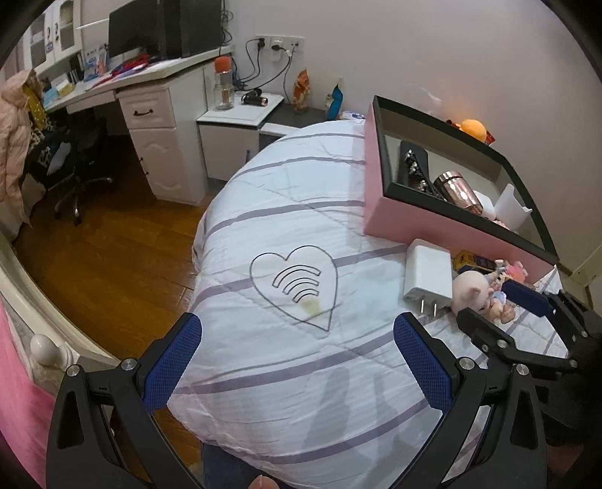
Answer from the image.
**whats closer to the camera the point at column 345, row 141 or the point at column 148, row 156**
The point at column 345, row 141

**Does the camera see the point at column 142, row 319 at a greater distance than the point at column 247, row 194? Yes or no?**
Yes

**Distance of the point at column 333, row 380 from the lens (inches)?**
About 5.1in

